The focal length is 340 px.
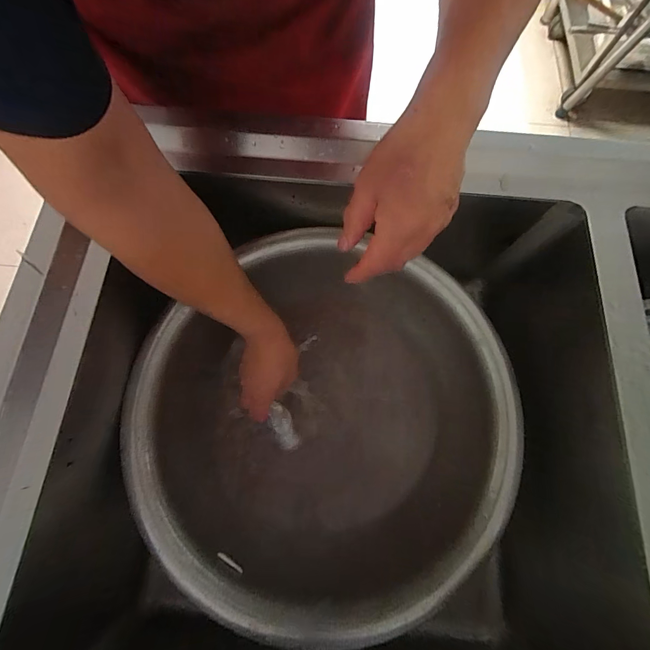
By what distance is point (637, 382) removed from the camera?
12.83 inches

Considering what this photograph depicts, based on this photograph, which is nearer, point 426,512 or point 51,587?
point 51,587

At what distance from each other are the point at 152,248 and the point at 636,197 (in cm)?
176.6

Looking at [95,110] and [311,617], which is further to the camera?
[311,617]

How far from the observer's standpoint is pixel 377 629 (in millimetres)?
359

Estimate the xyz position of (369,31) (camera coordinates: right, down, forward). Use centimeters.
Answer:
(6.3, -41.5, 45.9)

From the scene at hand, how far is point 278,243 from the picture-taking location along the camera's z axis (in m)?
0.463

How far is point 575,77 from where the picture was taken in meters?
1.318

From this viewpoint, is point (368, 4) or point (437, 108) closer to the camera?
point (437, 108)

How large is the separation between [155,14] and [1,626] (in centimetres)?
55.2

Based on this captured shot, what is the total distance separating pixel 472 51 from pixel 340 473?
0.481m

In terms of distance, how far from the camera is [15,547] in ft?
0.929

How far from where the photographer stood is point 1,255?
5.223ft

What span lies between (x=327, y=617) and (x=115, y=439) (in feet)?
0.980

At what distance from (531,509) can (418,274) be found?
34.4 cm

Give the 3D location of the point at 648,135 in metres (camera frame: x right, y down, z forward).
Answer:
(1.302, -0.766, 1.327)

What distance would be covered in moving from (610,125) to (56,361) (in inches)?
78.55

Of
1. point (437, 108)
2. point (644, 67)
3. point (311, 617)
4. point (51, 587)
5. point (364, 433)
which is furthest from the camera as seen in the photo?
point (644, 67)

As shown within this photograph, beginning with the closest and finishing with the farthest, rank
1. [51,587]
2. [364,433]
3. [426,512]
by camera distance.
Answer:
[51,587] → [426,512] → [364,433]

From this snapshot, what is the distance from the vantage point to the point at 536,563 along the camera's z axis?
436mm

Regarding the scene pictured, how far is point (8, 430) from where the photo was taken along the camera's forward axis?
11.71 inches

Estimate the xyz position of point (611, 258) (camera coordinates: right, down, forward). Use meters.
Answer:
(0.304, -0.072, 0.357)

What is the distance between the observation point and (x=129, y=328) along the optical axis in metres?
0.390
